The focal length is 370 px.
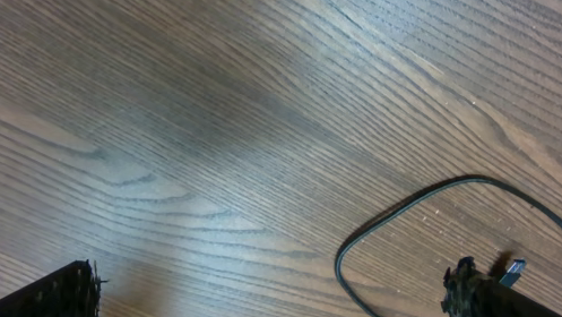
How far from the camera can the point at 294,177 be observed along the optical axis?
0.886 ft

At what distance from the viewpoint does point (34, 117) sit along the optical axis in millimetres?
242

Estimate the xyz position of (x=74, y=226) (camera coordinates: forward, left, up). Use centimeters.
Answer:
(27.6, 15.7, -5.2)

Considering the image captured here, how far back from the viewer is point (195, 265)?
296 mm

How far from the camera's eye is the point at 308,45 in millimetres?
235

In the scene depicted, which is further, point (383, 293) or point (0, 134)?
point (383, 293)

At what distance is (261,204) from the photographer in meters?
0.28

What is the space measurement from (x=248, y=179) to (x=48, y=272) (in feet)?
0.59

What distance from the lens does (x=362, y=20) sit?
0.23 m

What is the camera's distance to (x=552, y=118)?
26.3 centimetres

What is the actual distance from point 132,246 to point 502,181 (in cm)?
29.0

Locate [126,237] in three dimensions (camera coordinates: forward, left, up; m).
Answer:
(0.282, 0.120, -0.060)

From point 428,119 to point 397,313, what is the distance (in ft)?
0.58

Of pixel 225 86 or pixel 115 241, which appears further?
pixel 115 241

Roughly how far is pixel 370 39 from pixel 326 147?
0.257 feet

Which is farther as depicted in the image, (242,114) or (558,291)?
(558,291)

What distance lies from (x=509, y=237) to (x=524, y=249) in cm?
2.0

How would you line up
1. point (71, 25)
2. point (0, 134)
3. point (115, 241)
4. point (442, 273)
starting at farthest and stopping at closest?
point (442, 273)
point (115, 241)
point (0, 134)
point (71, 25)

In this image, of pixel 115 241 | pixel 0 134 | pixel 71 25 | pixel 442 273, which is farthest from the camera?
pixel 442 273

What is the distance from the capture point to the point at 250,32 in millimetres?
229

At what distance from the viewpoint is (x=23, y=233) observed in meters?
0.28

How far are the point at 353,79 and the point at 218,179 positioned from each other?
117mm

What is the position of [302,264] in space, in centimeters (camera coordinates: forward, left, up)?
(30.1, -1.7, -8.6)
